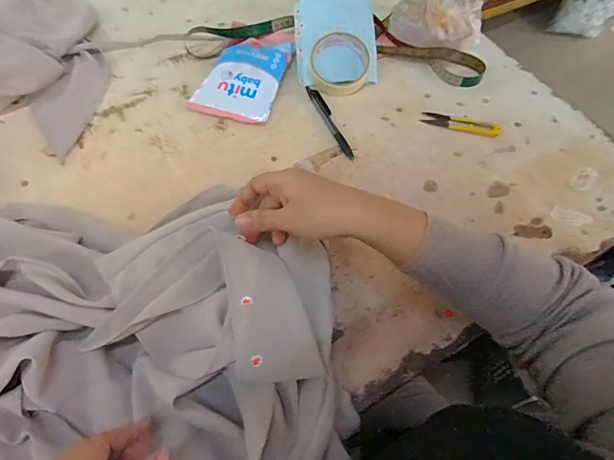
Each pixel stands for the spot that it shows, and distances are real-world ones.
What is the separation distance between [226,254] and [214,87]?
0.299 m

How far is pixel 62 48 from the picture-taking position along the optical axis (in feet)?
1.886

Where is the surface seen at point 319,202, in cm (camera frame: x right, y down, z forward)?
(1.1, -2.3, 33.8)

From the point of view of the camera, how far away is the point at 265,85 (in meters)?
0.558

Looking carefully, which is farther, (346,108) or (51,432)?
(346,108)

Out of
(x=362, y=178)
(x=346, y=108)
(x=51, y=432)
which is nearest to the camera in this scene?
(x=51, y=432)

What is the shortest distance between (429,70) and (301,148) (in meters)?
0.240

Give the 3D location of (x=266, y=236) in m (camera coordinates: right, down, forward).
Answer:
(-0.039, 0.006, 0.397)

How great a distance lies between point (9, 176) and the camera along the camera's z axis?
48.8 cm

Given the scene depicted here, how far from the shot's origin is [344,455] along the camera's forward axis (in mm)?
345

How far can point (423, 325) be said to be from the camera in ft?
1.362

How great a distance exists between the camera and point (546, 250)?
454 mm

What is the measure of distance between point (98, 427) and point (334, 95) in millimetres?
478

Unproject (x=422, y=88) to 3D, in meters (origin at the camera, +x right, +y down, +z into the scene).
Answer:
(0.167, -0.205, 0.589)

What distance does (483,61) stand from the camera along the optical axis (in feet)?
1.943

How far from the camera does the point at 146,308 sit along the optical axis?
1.195 ft

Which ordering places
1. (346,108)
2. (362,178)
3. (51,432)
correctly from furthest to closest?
(346,108) → (362,178) → (51,432)

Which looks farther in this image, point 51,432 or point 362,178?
point 362,178

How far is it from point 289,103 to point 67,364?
15.83 inches

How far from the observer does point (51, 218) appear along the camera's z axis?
443mm

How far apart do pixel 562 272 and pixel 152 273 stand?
36.0 cm

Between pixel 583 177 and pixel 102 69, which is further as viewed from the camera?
pixel 102 69

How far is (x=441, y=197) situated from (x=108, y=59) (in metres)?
0.511
